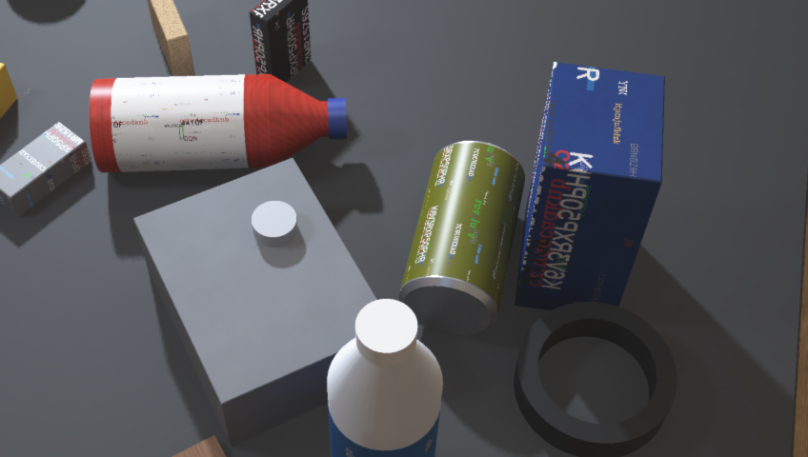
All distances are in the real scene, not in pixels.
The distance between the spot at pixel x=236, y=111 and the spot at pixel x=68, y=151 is 5.2 inches.
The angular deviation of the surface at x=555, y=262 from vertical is 0 deg.
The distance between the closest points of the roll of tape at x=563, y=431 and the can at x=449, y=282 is 0.8 inches.
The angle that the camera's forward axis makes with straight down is 35 deg.
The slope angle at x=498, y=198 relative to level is 34 deg.
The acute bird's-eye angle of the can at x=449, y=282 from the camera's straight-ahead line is 10 deg.
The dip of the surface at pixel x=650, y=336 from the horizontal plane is 0 deg.
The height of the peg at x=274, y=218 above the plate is 0.5 inches.
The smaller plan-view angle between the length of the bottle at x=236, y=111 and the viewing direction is 84 deg.
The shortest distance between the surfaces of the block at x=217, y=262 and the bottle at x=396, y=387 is 1.3 inches.
